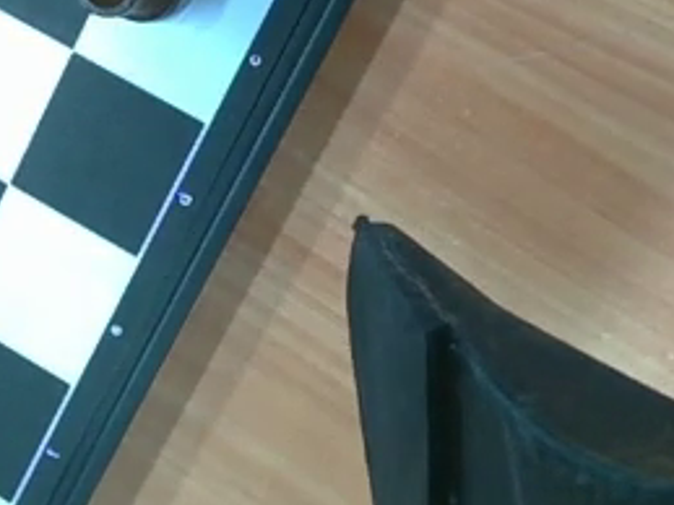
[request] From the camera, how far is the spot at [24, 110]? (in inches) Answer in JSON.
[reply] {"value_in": 9.9}
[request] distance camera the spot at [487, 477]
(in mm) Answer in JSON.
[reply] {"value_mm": 84}
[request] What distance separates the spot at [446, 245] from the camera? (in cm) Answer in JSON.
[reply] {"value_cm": 26.9}
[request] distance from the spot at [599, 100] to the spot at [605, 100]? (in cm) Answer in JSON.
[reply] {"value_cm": 0.1}
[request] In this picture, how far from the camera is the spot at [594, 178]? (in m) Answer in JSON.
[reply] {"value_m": 0.262}
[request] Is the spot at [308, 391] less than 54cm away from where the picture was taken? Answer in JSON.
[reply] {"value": true}
